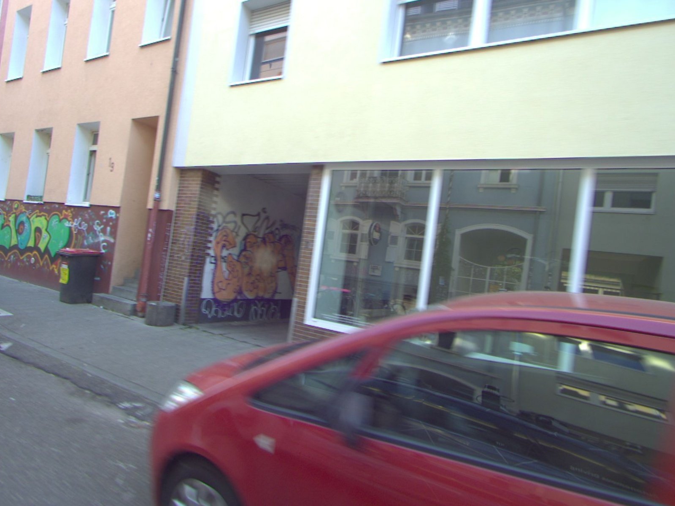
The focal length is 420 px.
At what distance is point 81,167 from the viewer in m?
9.53

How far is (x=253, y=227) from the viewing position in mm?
8924

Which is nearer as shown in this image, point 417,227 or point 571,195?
point 571,195

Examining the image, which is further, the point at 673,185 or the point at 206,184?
the point at 206,184

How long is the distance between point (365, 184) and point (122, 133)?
520 centimetres

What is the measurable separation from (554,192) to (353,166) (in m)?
3.68

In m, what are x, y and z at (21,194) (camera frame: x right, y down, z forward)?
(-8.18, -1.45, 10.34)

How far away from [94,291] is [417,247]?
7.36 meters

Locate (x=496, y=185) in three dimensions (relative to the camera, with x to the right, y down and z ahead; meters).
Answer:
(2.71, -1.11, 7.34)

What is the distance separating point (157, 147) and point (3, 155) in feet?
23.4

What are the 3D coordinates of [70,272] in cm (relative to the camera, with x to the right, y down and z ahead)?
(-522, 36, 782)

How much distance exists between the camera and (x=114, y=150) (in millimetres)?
8568

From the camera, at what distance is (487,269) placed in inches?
411

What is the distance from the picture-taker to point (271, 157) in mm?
6599

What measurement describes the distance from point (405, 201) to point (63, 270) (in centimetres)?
715

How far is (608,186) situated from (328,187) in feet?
14.0

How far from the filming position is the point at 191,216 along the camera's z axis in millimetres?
7520

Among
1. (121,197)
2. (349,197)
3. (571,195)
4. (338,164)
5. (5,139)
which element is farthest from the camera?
(5,139)

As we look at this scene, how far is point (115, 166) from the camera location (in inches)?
334

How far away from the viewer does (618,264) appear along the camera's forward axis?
9.24 metres

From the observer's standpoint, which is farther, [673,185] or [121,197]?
[121,197]

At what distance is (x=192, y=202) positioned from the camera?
7552mm

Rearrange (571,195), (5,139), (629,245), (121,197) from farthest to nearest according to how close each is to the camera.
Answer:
(5,139) → (629,245) → (121,197) → (571,195)
